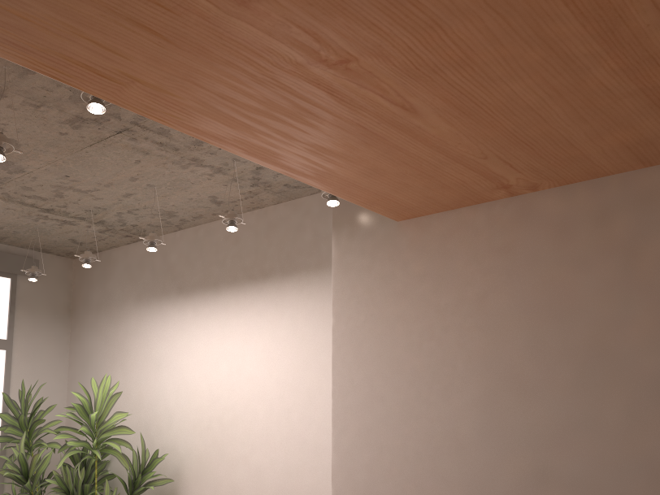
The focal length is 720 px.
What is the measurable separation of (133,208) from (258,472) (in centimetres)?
229

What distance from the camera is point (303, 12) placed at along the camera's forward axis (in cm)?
208

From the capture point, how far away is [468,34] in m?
2.19

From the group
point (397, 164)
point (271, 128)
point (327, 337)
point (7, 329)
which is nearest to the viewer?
point (271, 128)

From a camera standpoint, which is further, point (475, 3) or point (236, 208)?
point (236, 208)

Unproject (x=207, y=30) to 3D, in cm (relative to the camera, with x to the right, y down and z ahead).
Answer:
(-36, -62, 216)

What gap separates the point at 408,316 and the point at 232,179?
5.23 ft

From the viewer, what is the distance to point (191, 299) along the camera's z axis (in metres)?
6.06

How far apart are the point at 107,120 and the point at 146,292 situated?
8.47ft

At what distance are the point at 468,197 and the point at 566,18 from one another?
154 cm

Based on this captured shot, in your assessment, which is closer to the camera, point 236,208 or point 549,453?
point 549,453

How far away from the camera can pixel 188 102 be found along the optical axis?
8.52 ft

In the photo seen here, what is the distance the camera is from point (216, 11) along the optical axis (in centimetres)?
207

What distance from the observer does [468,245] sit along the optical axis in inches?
145

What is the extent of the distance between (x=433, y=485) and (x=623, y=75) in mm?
2085

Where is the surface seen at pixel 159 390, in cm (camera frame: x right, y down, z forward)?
(-148, 124, 609)

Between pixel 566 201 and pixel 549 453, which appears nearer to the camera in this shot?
pixel 549 453

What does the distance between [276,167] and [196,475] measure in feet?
11.0

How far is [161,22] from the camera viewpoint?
2120mm

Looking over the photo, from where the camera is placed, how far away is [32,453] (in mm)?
6068

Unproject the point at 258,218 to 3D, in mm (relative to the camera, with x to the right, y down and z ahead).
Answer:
(-570, -227, 5733)

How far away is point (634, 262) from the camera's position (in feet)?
10.3

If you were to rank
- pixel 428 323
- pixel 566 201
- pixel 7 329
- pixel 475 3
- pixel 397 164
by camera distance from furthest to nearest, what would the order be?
1. pixel 7 329
2. pixel 428 323
3. pixel 566 201
4. pixel 397 164
5. pixel 475 3
